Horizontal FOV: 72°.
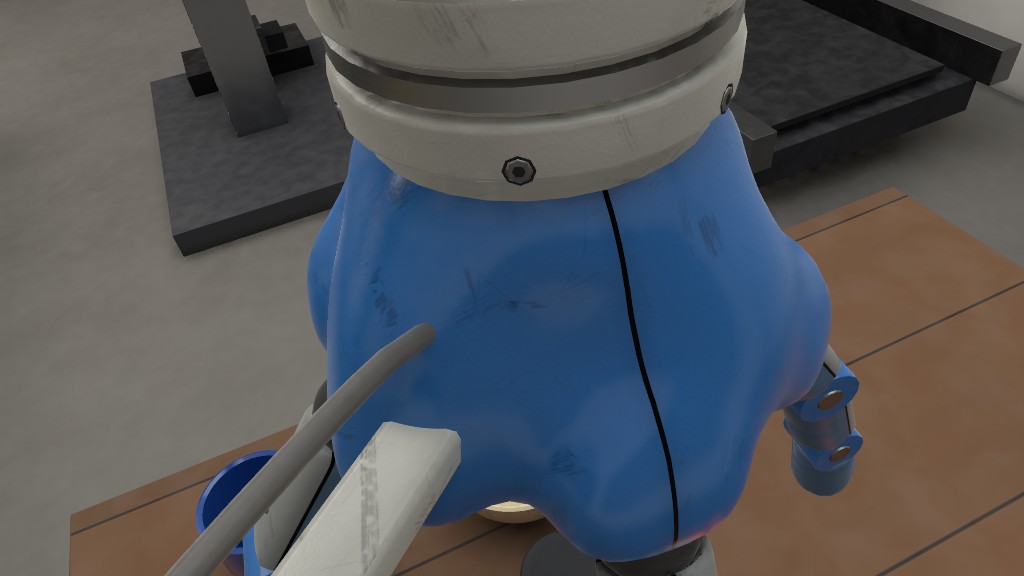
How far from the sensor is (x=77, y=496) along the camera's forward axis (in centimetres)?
147.8

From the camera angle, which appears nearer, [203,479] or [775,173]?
[203,479]

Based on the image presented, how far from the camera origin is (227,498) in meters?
0.454

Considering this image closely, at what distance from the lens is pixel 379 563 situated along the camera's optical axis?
89mm

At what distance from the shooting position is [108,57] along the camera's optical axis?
3173mm

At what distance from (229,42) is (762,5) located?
1.694 m

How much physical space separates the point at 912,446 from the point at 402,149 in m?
0.533

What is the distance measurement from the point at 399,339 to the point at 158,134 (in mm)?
2683

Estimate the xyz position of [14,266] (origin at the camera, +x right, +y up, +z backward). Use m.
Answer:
(-1.466, 0.063, -2.089)

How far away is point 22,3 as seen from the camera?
3830 millimetres

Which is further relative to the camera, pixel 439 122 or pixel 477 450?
pixel 477 450

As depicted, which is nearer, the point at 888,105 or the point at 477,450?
the point at 477,450

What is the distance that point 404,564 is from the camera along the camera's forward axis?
480 millimetres

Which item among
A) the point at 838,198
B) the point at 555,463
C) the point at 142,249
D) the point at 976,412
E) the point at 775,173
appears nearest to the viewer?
the point at 555,463

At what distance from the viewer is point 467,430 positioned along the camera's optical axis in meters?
0.101

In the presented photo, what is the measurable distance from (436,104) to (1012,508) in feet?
1.775

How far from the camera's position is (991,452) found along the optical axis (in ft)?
1.638

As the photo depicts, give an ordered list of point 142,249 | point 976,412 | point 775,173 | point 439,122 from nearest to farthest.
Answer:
point 439,122 < point 976,412 < point 775,173 < point 142,249

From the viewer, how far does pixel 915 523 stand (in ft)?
1.533

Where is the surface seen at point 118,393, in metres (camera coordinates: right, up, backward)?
(-0.932, -0.250, -1.680)

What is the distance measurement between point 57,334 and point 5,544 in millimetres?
615

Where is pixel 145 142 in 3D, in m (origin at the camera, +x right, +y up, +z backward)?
(-1.326, 0.527, -2.566)

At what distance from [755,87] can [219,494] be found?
1833mm
